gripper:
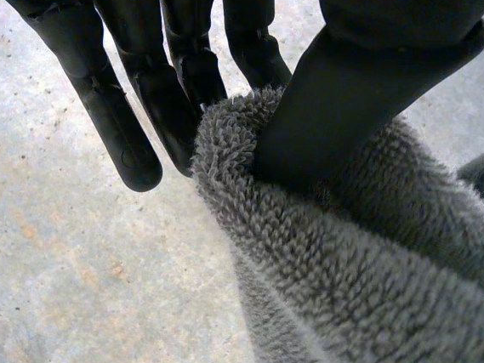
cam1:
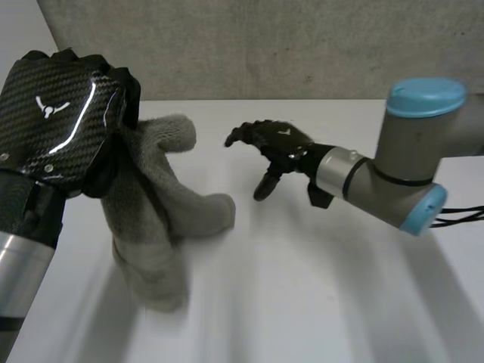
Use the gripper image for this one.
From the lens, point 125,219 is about 74.3 cm away.
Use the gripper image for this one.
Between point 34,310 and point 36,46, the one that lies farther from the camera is point 36,46.
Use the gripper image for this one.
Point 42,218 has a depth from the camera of 70.8 cm.
